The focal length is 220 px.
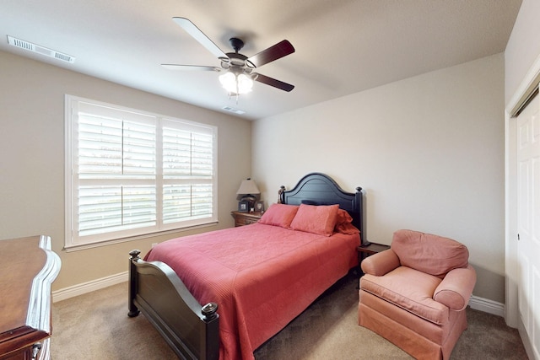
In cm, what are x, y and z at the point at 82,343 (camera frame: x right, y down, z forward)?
(-159, 138, 189)

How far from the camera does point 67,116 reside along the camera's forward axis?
261cm

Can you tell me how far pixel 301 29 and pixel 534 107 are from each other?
183 cm

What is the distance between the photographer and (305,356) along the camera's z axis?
1.75 meters

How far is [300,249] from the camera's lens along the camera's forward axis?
2203mm

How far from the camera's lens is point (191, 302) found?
1469 millimetres

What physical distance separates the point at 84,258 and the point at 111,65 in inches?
91.1

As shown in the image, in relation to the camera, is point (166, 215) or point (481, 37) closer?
point (481, 37)

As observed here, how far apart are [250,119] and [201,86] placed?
1697 millimetres

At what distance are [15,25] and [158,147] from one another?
1.77m

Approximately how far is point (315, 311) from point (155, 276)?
5.32 feet

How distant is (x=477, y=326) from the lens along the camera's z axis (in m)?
2.06

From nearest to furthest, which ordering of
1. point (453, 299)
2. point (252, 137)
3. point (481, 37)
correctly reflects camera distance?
point (453, 299)
point (481, 37)
point (252, 137)

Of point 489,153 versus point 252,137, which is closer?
point 489,153

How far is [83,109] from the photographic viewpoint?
273 cm

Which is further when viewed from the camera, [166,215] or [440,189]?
[166,215]

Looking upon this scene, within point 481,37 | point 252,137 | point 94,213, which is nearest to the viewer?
point 481,37

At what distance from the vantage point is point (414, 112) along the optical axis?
2.72 meters

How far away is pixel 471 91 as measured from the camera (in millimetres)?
2355

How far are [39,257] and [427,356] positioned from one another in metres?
2.65

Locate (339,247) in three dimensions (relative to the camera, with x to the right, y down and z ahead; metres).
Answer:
(0.81, 0.78, 2.58)

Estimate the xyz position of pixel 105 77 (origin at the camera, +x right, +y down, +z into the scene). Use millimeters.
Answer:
(-2053, -1288, 2789)

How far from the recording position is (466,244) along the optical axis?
7.79ft
